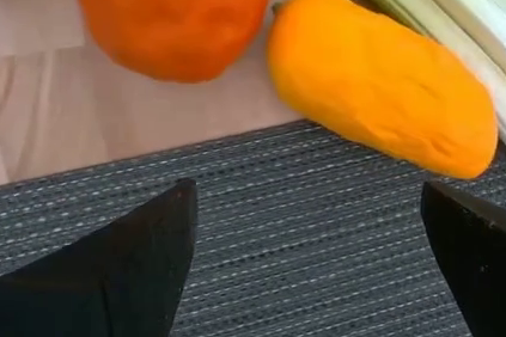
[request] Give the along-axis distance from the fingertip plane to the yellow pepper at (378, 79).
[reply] 5.9 centimeters.
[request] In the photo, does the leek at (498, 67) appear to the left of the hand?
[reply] No.
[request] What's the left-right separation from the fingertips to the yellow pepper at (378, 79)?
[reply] 3.0 centimeters to the right.
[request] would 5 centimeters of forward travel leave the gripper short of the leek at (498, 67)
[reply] Yes.
